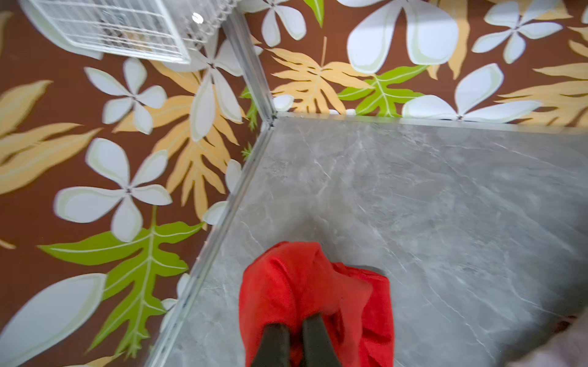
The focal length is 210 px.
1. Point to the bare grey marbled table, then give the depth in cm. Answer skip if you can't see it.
x=429, y=196, 37.5 cm
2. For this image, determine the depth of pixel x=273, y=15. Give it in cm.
around 41.7 cm
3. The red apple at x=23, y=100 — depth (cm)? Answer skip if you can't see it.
skip
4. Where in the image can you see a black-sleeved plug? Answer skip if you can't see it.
skip
